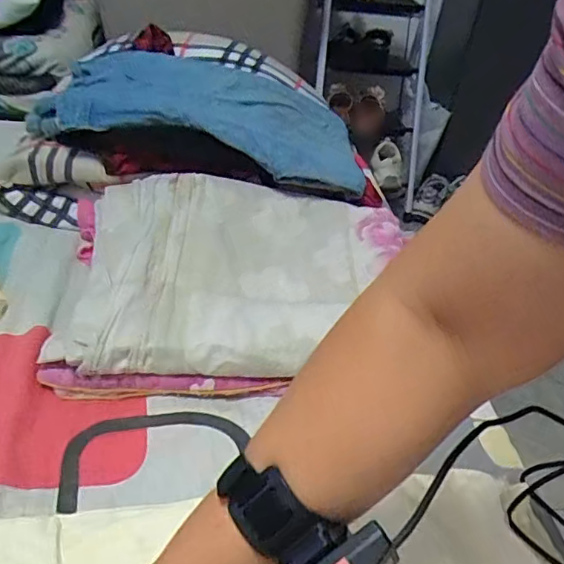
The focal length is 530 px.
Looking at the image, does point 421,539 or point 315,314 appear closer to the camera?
point 421,539

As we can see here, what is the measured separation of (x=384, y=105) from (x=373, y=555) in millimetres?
1833

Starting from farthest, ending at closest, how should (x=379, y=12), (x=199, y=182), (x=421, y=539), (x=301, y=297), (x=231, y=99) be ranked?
(x=379, y=12), (x=231, y=99), (x=199, y=182), (x=301, y=297), (x=421, y=539)

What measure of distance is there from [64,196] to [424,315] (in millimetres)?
672

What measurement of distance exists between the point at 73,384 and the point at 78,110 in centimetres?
40.8

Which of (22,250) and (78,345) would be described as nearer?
(78,345)

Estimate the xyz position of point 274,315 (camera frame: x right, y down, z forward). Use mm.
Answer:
(-8, 38, 604)

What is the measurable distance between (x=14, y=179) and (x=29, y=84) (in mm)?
749

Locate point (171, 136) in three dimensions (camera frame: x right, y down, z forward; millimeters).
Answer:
(-146, -193, 704)

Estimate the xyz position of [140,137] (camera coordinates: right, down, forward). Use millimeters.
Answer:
(-190, -194, 714)

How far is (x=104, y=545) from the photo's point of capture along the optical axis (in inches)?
16.49

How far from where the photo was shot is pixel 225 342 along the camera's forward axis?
0.560 m

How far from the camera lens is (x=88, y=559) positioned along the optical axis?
40.8 centimetres

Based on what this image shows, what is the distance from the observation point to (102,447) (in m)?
0.511

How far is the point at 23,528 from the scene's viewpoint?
0.426m

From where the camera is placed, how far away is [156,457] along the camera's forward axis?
0.503 m

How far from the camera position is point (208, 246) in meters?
0.635

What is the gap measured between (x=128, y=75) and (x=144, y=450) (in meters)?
0.574

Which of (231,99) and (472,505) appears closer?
(472,505)

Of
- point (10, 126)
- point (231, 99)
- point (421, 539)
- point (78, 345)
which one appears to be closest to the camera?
point (421, 539)

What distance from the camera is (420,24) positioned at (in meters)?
1.917

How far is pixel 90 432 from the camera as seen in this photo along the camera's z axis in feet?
1.695

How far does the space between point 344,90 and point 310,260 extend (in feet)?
4.363
